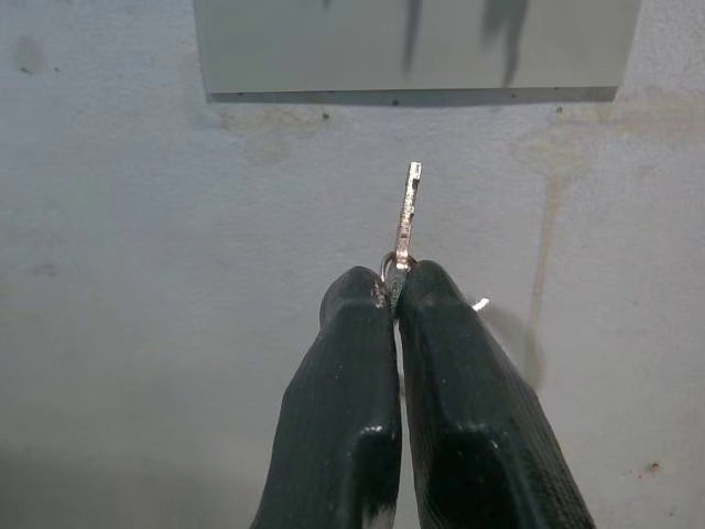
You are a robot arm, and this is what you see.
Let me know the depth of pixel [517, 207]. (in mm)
around 367mm
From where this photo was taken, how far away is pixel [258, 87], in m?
around 0.355m
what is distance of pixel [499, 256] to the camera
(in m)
around 0.386m
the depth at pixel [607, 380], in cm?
around 42.5cm
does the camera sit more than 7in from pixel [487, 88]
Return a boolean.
true
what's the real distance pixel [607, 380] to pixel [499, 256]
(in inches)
around 6.8in
